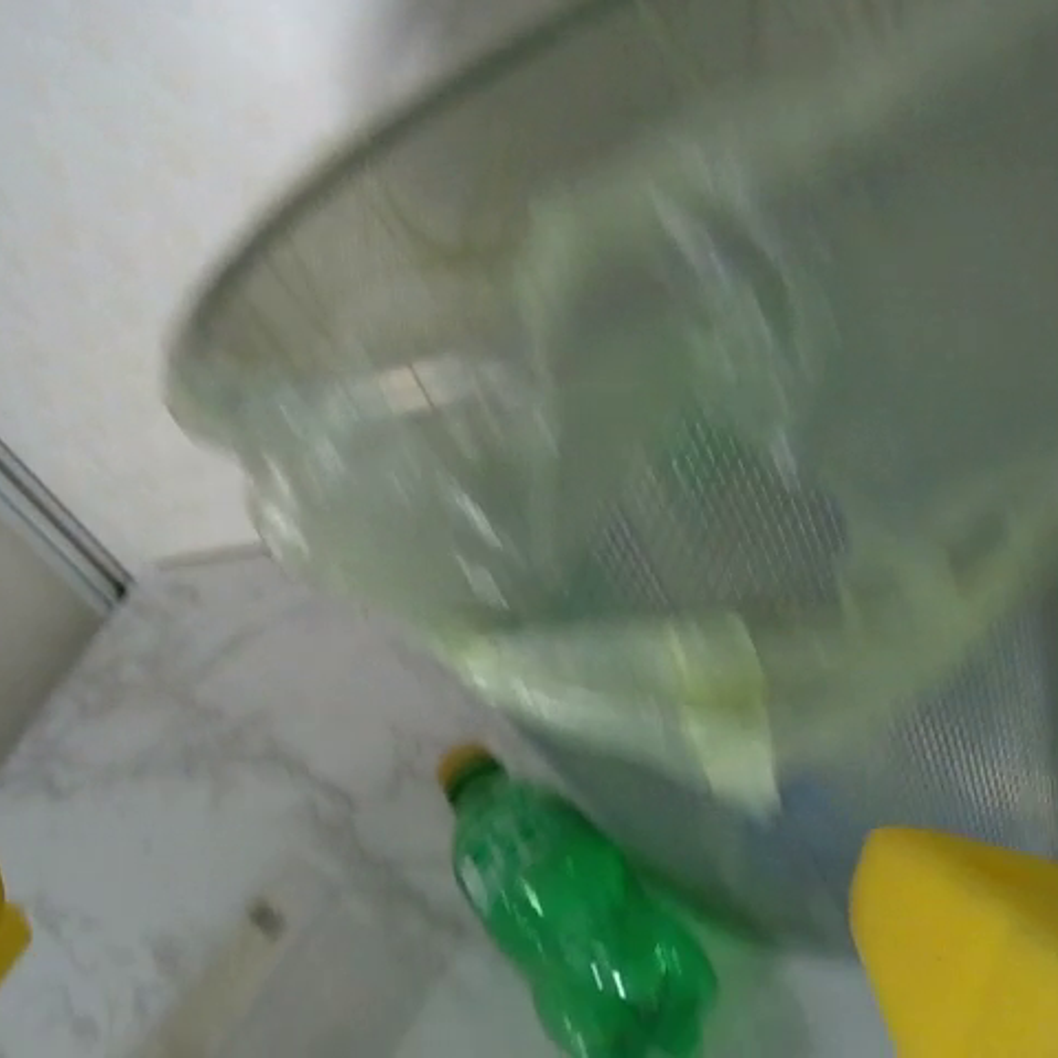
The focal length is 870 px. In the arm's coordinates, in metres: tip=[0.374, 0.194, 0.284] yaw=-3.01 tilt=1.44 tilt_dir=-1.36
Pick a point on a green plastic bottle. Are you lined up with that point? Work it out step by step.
Green plastic bottle: at (620, 975)
Spot straight below the gripper: below the picture
Error right in the picture ≈ -0.042 m
Error up in the picture ≈ 0.101 m
Picture right, in the arm's axes = (cos(yaw), sin(yaw)) = (cos(-3.01), sin(-3.01)) = (-0.991, -0.131)
Picture up, in the arm's axes = (-sin(yaw), cos(yaw)) = (0.131, -0.991)
Move = error right × picture right + error up × picture up = -0.042 × (-0.991, -0.131) + 0.101 × (0.131, -0.991) = (0.055, -0.095) m
New position = tip + move = (0.374, 0.194) + (0.055, -0.095) = (0.429, 0.099) m
Length of the move = √(0.055² + (-0.095)²) = 0.110 m
Lined up (within 0.02 m)? 0.110 ≥ 0.02, so no
